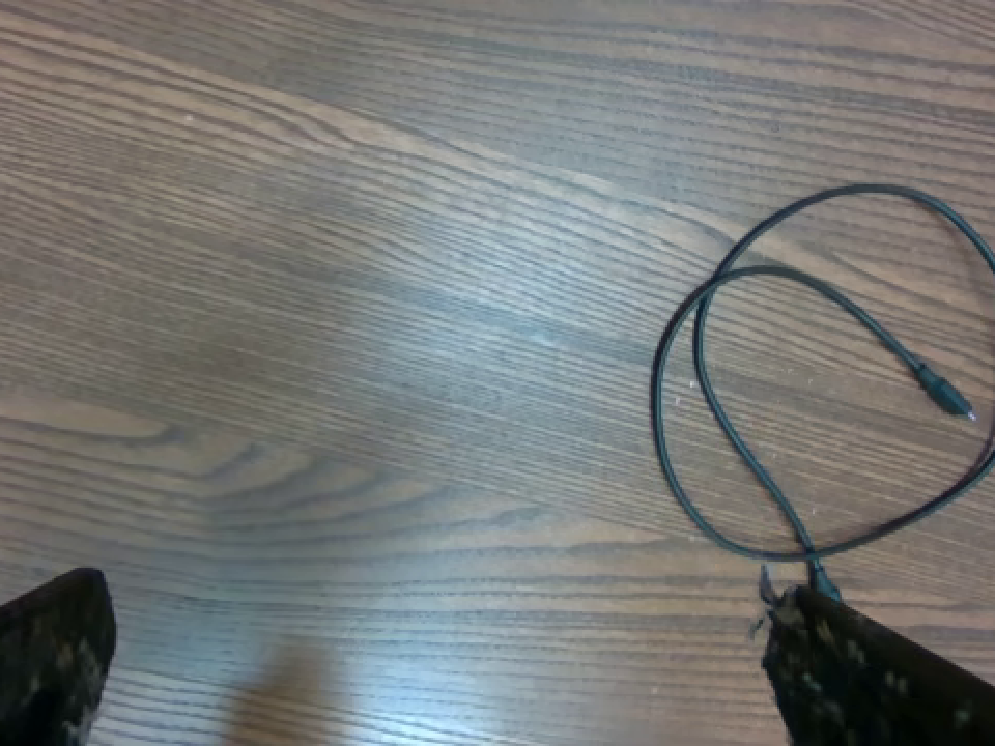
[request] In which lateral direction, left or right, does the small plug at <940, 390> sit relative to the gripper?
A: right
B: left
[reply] A
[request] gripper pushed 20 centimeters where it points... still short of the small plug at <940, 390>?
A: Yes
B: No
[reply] A
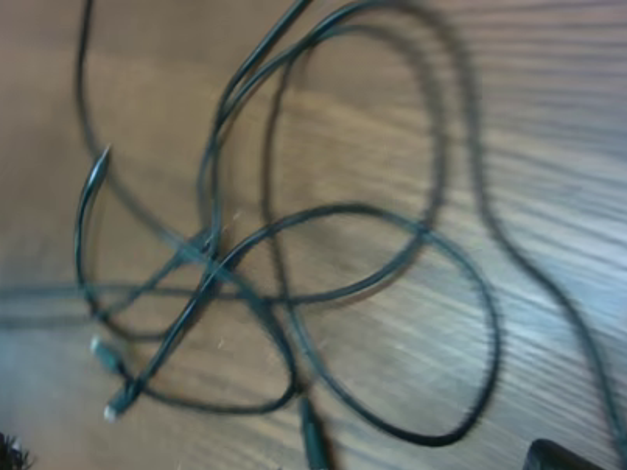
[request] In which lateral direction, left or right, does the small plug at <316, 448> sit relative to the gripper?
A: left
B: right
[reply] B
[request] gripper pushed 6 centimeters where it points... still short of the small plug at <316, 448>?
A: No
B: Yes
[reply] B
